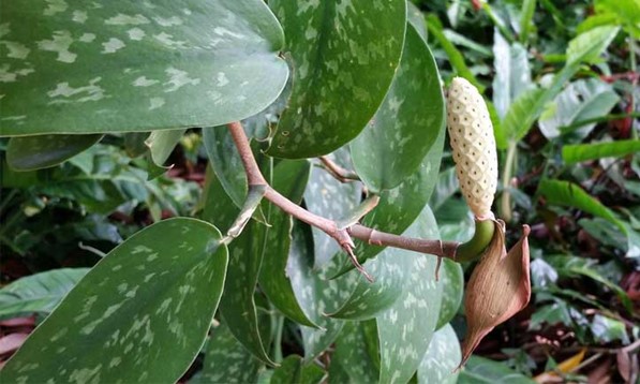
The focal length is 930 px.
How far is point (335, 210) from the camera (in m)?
0.543
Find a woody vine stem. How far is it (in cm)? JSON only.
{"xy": [331, 224], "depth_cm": 39.9}
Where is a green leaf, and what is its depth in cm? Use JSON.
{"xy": [239, 270], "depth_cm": 46.5}
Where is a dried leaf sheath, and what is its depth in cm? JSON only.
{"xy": [496, 289], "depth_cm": 35.2}
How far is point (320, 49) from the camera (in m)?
0.388
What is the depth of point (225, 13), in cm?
34.9
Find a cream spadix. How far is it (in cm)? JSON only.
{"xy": [473, 146], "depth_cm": 36.4}
